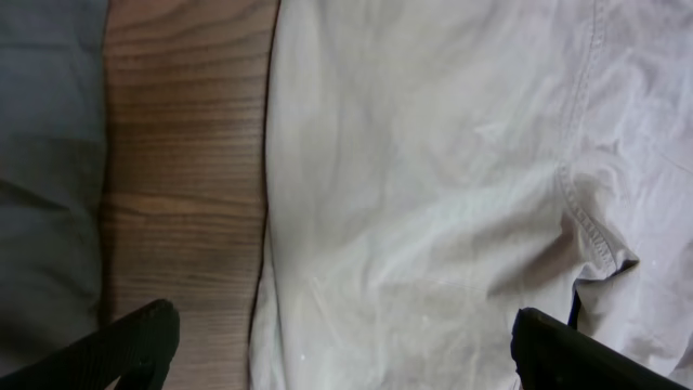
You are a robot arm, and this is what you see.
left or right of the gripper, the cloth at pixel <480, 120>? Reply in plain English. To reach the cloth at pixel <480, 120>, the hand has to go right.
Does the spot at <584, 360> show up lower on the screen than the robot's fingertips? Yes.
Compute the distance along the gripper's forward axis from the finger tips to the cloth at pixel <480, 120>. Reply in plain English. Looking down the gripper's axis, the fingertips are behind the cloth at pixel <480, 120> by 19.4cm.
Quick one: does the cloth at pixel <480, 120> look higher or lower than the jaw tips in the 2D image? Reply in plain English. In the 2D image, the cloth at pixel <480, 120> appears higher than the jaw tips.
